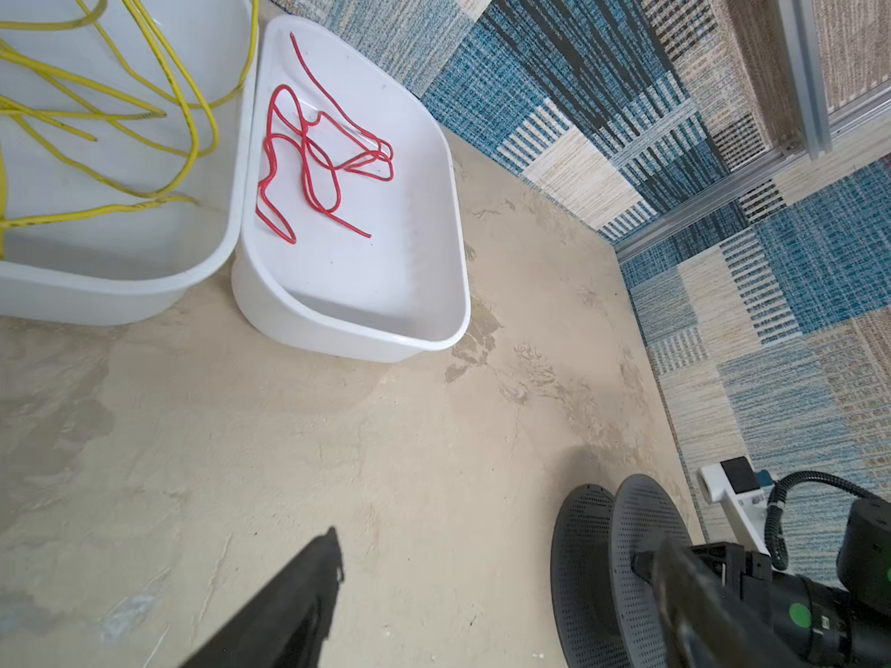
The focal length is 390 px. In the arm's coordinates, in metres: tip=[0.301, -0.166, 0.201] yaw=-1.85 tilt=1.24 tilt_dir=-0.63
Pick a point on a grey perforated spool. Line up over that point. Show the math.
Grey perforated spool: at (589, 592)
Going straight down, the gripper lands at: (234, 608)
Offset right in the image: about 0.317 m
Offset up in the image: about 0.023 m
Image right, in the arm's axes = (cos(yaw), sin(yaw)) = (cos(-1.85), sin(-1.85)) = (-0.276, -0.961)
Image up, in the arm's axes = (-sin(yaw), cos(yaw)) = (0.961, -0.276)
Move = offset right * image right + offset up * image up = 0.317 * (-0.276, -0.961) + 0.023 * (0.961, -0.276) = (-0.065, -0.311) m
New position = tip + move = (0.301, -0.166) + (-0.065, -0.311) = (0.236, -0.477) m
Length of the move = sqrt((-0.065)^2 + (-0.311)^2) = 0.318 m
Lined up before moving (within 0.02 m)? 0.318 >= 0.02, so no
